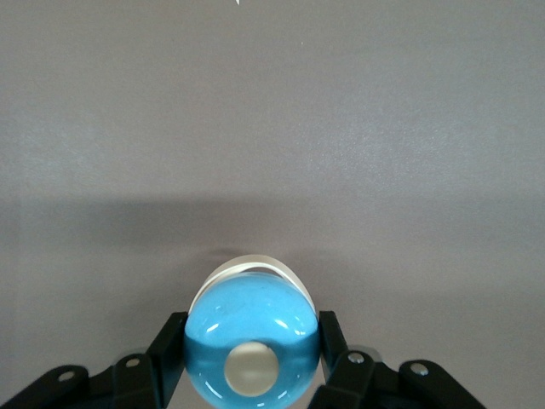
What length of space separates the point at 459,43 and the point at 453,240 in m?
0.12

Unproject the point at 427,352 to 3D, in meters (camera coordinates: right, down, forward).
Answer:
(0.096, 0.092, 0.205)

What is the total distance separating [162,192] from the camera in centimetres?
20.0

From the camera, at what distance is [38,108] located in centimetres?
19.7

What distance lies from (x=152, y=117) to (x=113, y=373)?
0.466 feet

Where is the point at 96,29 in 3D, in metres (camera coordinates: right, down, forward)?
(-0.106, -0.105, 0.194)

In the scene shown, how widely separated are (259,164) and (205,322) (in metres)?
0.10

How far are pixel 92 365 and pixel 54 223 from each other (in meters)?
0.09

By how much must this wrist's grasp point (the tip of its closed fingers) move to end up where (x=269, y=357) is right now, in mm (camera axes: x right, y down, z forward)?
(9, -4, -43)

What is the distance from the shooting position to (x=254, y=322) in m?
0.12

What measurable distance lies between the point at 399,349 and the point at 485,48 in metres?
0.19

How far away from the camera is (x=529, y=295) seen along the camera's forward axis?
203 mm

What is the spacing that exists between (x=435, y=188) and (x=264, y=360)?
0.475ft

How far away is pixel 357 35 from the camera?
0.635 feet

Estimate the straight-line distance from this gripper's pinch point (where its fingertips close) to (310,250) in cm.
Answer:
5.9

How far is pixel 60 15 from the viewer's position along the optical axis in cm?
19.4

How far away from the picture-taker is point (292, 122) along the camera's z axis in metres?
0.20

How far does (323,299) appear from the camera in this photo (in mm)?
203

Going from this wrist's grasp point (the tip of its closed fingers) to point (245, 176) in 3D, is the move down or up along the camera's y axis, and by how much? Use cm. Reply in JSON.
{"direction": "up", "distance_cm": 7.7}

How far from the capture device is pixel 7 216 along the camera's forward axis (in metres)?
0.20

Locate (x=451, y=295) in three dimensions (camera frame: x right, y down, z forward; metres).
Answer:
(0.110, 0.056, 0.203)

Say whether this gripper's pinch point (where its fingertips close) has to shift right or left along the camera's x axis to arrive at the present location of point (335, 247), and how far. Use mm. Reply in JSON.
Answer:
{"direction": "right", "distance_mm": 48}
